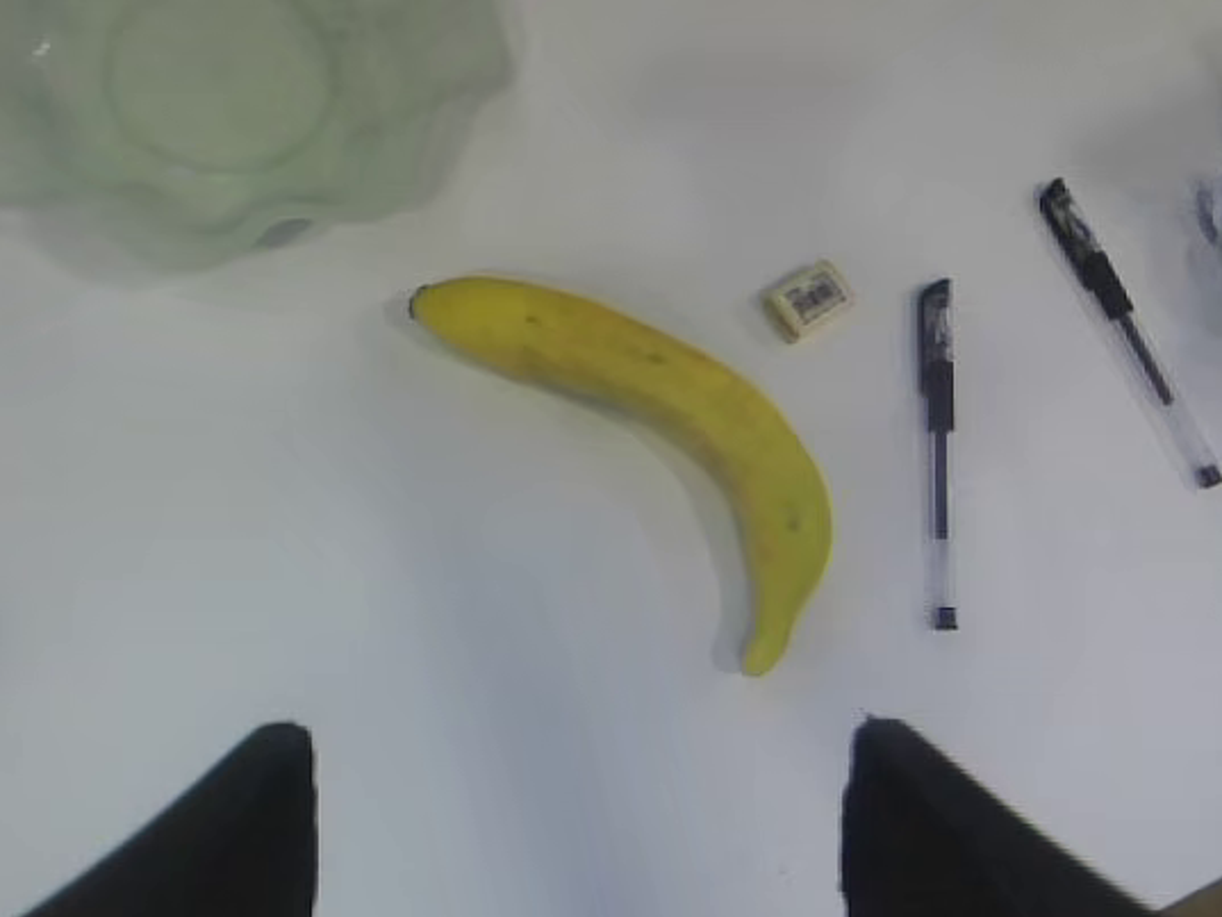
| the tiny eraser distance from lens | 460 millimetres |
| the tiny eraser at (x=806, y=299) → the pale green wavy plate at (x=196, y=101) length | 260 millimetres |
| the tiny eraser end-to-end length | 35 millimetres |
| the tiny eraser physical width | 25 millimetres |
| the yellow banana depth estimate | 425 millimetres |
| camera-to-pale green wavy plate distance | 457 millimetres |
